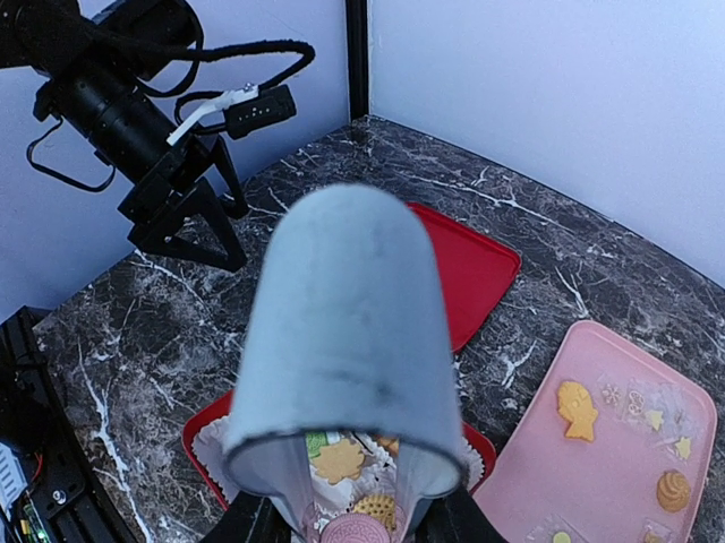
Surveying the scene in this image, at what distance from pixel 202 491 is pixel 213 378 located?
11.6 centimetres

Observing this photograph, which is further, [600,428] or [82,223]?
[82,223]

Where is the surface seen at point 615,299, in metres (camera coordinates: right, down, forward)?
(0.331, 0.034, 0.410)

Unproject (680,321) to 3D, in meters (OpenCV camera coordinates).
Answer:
(0.428, 0.064, 0.378)

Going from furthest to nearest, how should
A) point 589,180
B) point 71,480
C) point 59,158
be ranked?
point 589,180
point 59,158
point 71,480

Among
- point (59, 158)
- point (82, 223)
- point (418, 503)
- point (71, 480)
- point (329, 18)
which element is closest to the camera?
point (418, 503)

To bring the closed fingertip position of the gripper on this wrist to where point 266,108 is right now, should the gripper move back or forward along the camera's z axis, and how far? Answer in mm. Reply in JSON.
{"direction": "forward", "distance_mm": 161}

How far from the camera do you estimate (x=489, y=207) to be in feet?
1.742

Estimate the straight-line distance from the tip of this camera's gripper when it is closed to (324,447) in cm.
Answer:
22.4

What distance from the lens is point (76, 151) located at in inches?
15.76

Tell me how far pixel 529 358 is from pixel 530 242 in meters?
0.180

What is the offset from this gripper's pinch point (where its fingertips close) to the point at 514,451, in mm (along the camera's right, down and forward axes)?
(144, 107, 205)

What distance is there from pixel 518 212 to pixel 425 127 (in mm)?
281

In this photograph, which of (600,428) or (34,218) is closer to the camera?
(600,428)

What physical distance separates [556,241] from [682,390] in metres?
0.260

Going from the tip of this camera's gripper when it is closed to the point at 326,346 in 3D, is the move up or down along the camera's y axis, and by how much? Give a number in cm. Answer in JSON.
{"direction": "up", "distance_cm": 4.1}

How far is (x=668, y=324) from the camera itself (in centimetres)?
37.9

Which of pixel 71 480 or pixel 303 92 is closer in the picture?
pixel 71 480

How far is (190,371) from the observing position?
366mm

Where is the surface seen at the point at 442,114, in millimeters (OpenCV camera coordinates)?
(166, -290, 663)

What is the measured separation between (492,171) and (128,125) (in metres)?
0.537

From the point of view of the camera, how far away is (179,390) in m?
0.351

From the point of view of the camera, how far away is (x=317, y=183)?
57.7cm

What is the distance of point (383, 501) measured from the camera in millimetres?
258

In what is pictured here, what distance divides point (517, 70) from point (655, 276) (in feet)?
1.217

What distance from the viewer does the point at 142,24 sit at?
21.3 centimetres

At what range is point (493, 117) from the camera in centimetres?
59.2
